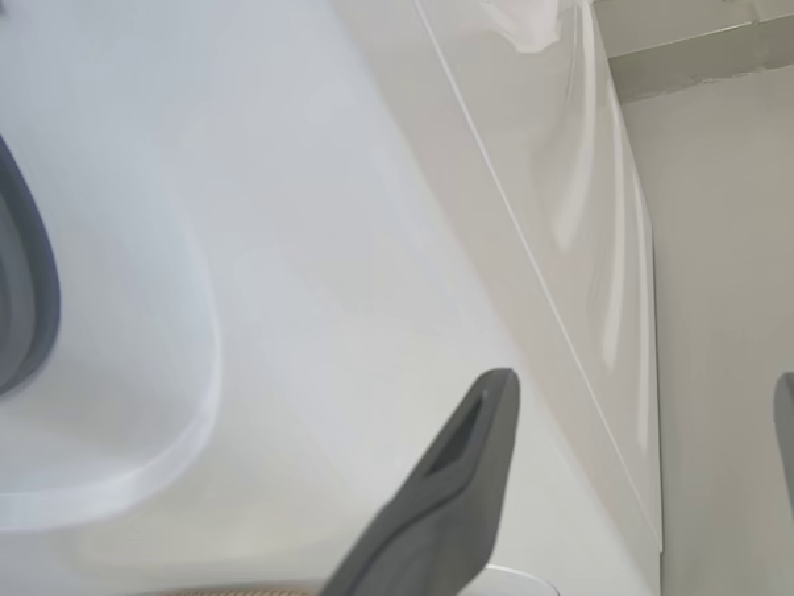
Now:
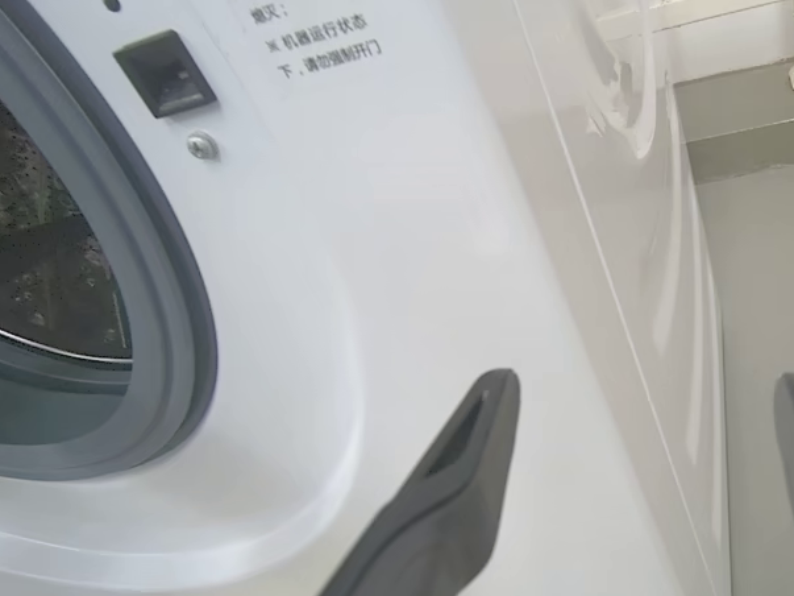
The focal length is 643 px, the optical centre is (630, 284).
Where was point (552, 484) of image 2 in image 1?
[439, 381]
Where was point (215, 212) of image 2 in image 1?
[12, 83]
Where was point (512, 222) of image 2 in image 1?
[342, 65]
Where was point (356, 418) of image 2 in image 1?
[212, 320]
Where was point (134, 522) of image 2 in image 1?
[9, 460]
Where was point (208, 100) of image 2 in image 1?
out of view
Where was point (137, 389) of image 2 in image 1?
out of view
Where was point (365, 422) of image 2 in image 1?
[221, 322]
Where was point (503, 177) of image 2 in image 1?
[322, 7]
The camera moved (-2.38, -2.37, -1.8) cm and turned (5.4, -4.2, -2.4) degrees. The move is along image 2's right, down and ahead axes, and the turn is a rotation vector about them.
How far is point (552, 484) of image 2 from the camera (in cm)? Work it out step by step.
Same point in image 1: (439, 381)
Lens distortion: small
With the camera's turn undone = (439, 381) rotated by (-5.4, 4.2, 2.4) degrees = (481, 434)
Parallax in x = 481 - 552 = -71 px
Pixels from centre = 481 - 630 = -149 px
Depth = (focal length * move right - pixels from centre * move ahead) / parallax = (643 * (-2.38) - (-149) * (-1.8)) / (-71) = (-1530.34 - 268.2) / (-71) = -1798.54 / (-71) = 25.3 cm
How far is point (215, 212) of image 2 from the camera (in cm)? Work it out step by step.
Same point in image 1: (12, 83)
Lens distortion: too large to triangulate
Depth by eye ≈ 21.1 cm
